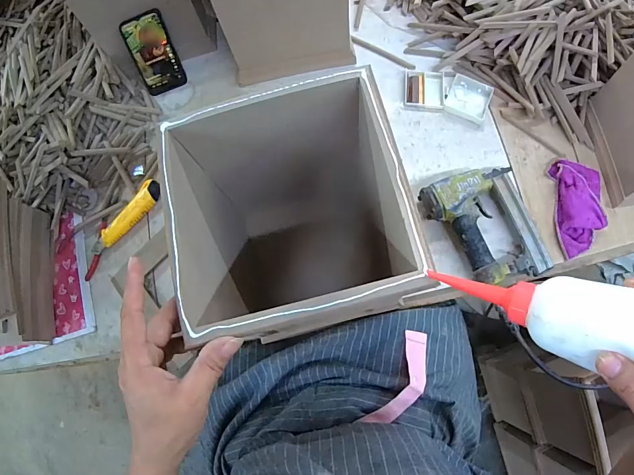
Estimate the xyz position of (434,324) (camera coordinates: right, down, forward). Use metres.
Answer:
(0.161, 0.119, 0.539)

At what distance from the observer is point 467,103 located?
63.0cm

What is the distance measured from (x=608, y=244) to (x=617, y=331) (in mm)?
473

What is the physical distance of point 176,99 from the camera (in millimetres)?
679

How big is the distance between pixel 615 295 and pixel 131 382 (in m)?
0.33

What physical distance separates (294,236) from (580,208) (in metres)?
0.45

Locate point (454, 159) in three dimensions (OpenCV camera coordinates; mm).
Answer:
(215, -126, 617)

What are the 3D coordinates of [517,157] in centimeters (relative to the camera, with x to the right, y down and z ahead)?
(32.3, -13.6, 60.3)

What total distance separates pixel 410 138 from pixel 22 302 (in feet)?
2.21

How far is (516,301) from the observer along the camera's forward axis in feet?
0.78

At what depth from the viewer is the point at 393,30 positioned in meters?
0.68

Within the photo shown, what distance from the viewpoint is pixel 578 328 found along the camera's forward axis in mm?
199

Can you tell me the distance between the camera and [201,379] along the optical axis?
0.28 metres

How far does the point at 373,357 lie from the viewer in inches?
20.77

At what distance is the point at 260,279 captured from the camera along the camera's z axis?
58.9 centimetres

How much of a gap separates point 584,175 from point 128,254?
75.1cm

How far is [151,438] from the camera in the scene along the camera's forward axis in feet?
0.87
